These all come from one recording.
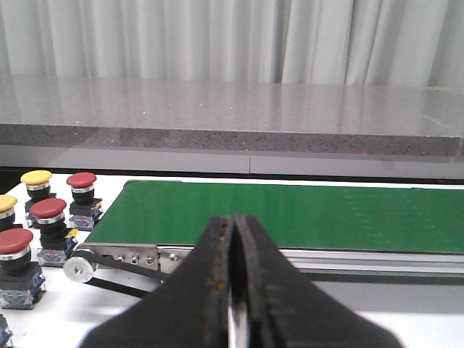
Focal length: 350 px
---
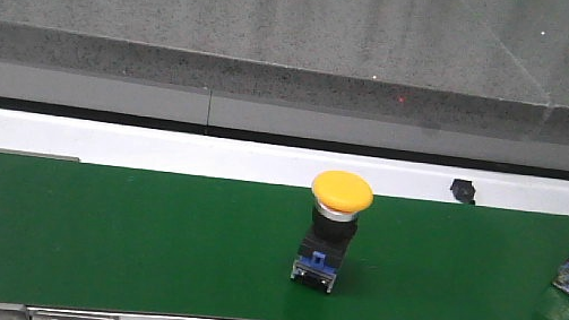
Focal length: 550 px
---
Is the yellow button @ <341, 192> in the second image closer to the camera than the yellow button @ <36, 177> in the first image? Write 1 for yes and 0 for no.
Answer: 1
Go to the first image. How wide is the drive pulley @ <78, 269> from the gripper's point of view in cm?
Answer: 2.8 cm
